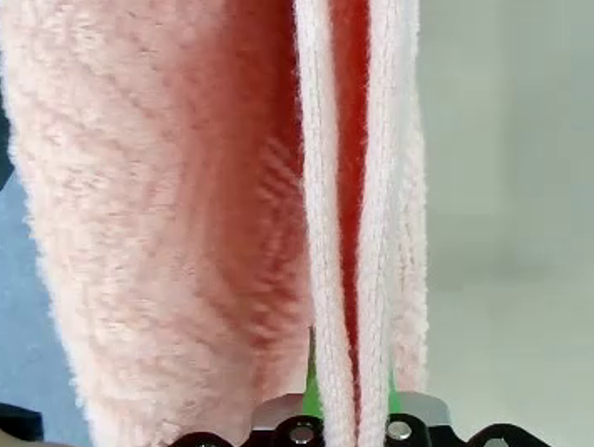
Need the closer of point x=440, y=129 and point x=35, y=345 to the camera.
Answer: point x=440, y=129
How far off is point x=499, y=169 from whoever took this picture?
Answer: 18.1 inches
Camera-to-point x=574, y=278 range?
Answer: 18.6 inches
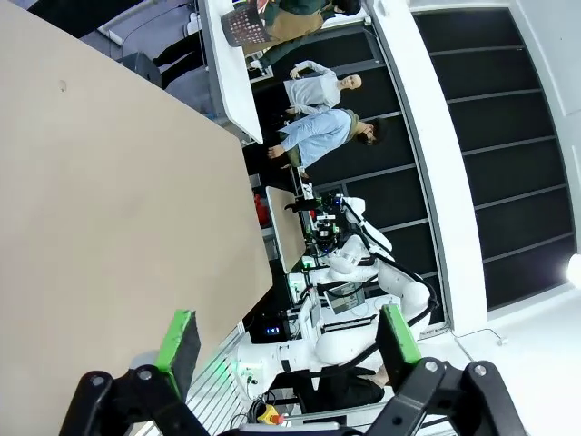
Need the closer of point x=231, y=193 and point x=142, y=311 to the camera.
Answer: point x=142, y=311
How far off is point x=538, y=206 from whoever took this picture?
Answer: 164.5 inches
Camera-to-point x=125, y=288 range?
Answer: 17.3 inches
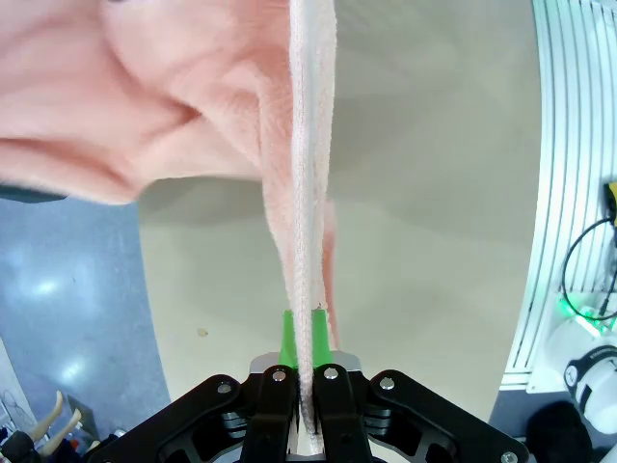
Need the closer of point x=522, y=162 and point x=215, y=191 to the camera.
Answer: point x=522, y=162
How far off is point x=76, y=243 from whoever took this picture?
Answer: 66.9 inches
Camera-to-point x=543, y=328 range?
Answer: 23.0 inches
